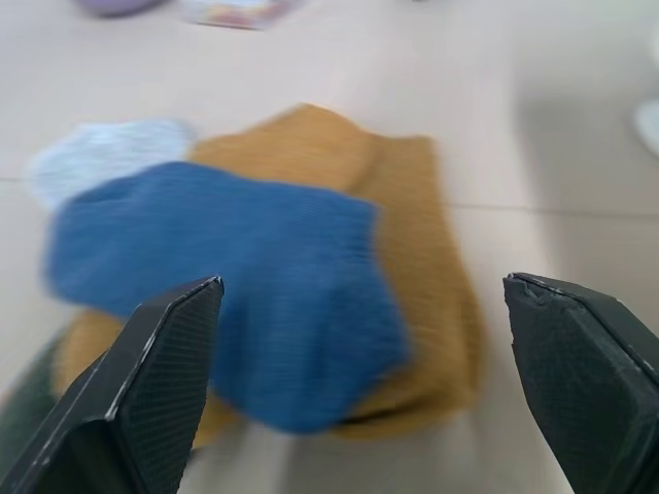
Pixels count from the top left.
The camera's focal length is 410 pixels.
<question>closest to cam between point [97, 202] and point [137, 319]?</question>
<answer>point [137, 319]</answer>
